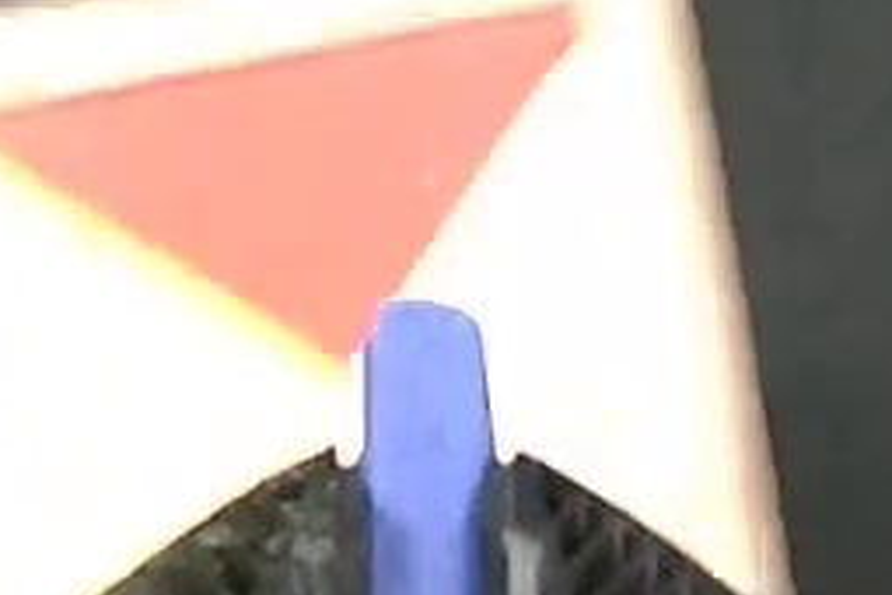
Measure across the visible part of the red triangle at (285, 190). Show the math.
Actual size ≈ 4.2 cm
Edge pixels: (262, 62), (313, 341)
Apparent size = √((313 - 262)² + (341 - 62)²) = 284 px
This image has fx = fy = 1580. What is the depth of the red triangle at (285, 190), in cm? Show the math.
Depth = focal length · actual size / apparent size = 1580 · 4.2 / 284 = 23.4 cm
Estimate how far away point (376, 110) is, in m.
0.23
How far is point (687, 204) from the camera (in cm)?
24.6
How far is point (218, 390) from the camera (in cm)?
23.7
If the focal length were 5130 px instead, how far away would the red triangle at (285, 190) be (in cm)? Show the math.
Depth = focal length · actual size / apparent size = 5130 · 4.2 / 284 = 75.9 cm
